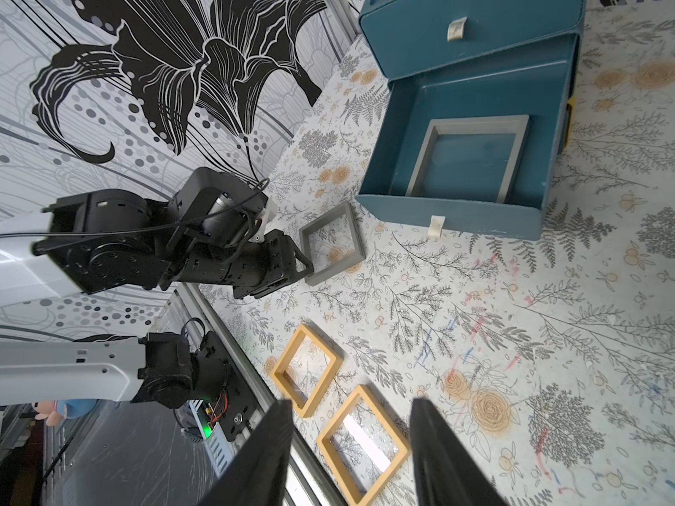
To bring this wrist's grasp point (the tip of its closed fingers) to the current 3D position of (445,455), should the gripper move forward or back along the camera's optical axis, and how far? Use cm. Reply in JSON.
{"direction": "back", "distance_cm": 2.8}

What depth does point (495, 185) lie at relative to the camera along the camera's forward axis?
311 millimetres

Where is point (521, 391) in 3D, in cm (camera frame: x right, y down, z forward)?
(19.1, 13.4, 28.3)

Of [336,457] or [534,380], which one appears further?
[336,457]

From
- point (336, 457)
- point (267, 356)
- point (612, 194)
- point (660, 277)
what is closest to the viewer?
point (660, 277)

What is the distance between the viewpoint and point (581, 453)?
0.801 feet

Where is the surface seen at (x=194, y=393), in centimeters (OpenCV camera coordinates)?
(-22.4, 20.8, 46.0)

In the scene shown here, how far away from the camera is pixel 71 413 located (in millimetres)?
723

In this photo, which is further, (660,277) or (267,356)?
(267,356)

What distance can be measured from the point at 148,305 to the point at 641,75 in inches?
38.46

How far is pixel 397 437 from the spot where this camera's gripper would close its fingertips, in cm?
27.1

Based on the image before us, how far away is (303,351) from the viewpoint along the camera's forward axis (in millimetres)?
456

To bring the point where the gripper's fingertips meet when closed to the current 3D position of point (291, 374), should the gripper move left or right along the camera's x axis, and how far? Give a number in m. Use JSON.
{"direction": "left", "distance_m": 0.077}

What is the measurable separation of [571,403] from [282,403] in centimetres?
30.8

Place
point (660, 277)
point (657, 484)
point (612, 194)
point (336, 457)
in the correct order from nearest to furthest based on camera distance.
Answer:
point (657, 484) < point (660, 277) < point (612, 194) < point (336, 457)

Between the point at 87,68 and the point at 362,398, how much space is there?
0.67m

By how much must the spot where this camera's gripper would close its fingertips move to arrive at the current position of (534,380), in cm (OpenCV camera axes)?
(19.8, 7.2, 18.6)

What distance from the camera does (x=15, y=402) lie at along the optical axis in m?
0.32

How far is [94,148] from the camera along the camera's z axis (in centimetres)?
54.9

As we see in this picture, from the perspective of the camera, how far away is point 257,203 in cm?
32.1

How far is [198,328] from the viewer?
2.063 ft

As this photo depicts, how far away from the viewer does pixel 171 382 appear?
0.41m

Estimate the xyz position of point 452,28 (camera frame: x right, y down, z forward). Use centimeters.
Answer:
(10.3, -18.7, 24.8)

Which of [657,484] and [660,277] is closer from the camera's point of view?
[657,484]

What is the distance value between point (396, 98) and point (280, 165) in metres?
0.39

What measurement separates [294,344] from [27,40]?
595 millimetres

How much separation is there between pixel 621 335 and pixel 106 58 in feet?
2.68
